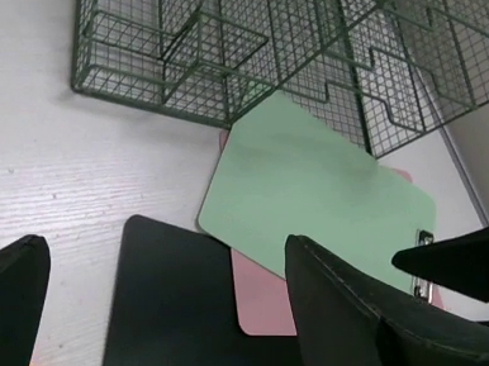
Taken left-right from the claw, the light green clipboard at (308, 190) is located 147 mm to the right.
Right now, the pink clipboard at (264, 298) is 353 mm from the gripper tips.
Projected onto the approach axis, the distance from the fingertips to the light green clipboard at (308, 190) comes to 272 mm.
